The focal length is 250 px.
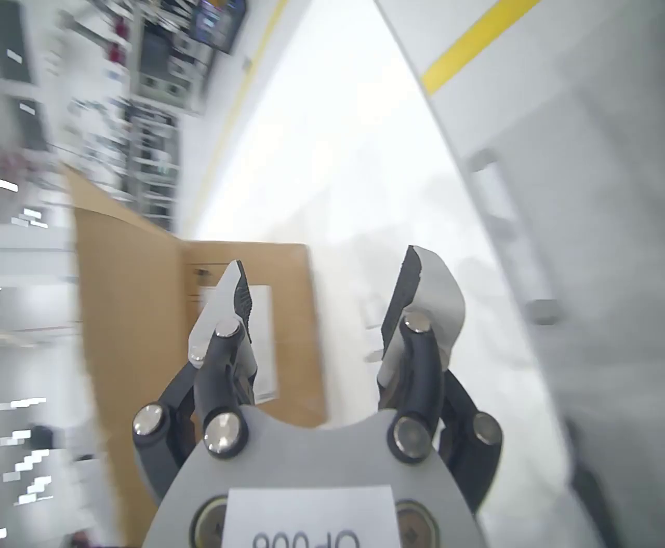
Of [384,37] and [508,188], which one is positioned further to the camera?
[508,188]

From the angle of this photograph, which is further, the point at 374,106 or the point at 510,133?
the point at 510,133

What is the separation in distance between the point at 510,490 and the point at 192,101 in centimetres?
410.3

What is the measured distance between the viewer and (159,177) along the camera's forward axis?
451.4cm

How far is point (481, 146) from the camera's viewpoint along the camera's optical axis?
0.701 meters

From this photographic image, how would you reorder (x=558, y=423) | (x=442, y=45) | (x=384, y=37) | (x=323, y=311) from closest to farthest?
(x=558, y=423)
(x=384, y=37)
(x=323, y=311)
(x=442, y=45)

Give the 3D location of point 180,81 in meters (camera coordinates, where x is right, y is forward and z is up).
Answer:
(-1.728, 2.865, 2.176)

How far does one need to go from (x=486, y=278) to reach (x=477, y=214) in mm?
45

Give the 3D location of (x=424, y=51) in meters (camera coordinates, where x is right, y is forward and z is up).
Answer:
(0.350, 0.829, 0.743)

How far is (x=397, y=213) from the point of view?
22.4 cm

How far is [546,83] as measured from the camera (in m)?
0.566

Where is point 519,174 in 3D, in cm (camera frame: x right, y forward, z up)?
(51.6, 62.9, 23.4)

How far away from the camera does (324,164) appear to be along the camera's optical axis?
30.6cm

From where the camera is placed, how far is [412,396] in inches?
2.57

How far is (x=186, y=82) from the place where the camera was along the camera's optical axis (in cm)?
288.5

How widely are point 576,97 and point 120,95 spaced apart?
6.037m

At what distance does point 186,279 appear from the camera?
256mm

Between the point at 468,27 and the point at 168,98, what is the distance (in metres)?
3.592

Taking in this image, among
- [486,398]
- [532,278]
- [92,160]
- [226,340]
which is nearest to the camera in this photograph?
[226,340]

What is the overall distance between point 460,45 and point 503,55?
155mm

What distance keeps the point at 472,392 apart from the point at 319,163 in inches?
11.21

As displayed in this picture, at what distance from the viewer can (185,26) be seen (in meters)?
2.330

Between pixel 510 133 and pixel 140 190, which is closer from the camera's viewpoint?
pixel 510 133
